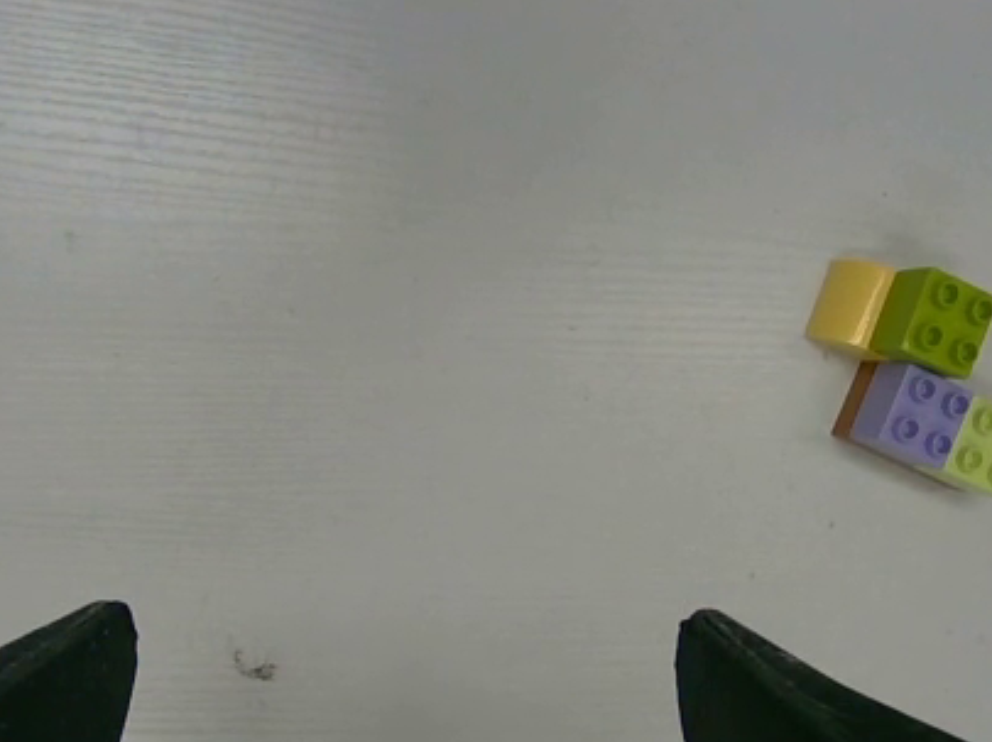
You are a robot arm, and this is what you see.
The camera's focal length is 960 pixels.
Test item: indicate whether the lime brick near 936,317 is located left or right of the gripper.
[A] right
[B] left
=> A
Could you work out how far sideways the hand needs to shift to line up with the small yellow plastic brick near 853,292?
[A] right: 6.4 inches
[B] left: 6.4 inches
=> A
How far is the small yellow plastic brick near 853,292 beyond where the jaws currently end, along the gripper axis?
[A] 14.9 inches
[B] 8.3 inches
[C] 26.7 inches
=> B
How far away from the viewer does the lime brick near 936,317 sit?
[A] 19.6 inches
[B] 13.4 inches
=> B
